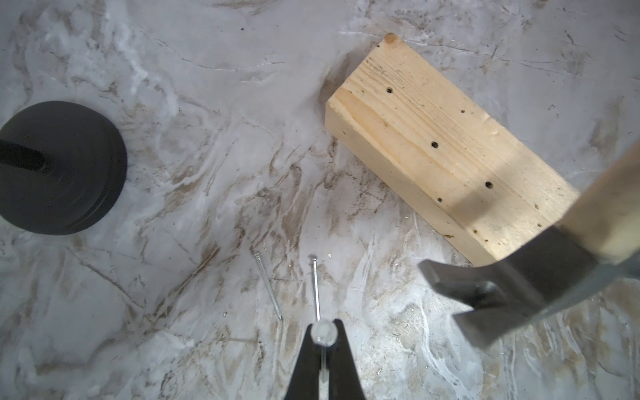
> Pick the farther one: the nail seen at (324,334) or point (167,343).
point (167,343)
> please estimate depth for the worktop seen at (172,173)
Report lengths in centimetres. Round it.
21
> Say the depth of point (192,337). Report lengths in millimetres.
192
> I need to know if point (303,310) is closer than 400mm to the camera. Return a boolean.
True
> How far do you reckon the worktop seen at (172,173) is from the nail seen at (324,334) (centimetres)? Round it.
20
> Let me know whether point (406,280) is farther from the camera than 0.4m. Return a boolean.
False
